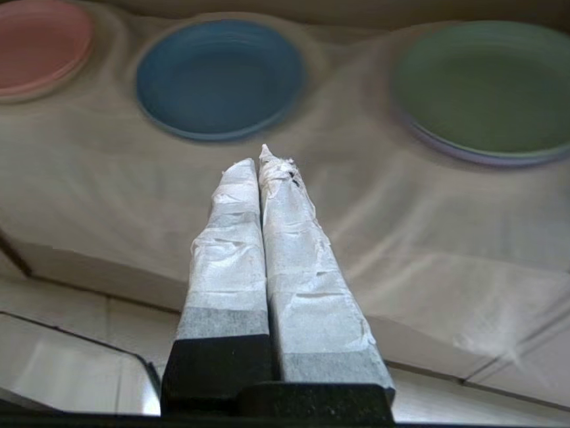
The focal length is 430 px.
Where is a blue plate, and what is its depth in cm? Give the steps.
Position in the image: (220, 78)
Edge pixels: (136, 97), (305, 64)
Apparent size = √((305 - 136)² + (97 - 64)²) = 172 px
Actual size ≈ 19.9 cm
Distance = focal length × actual size / apparent size = 430 × 19.9 / 172 = 49.8 cm
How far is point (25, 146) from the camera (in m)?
0.51
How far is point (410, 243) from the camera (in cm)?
43.2
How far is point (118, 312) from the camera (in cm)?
85.4
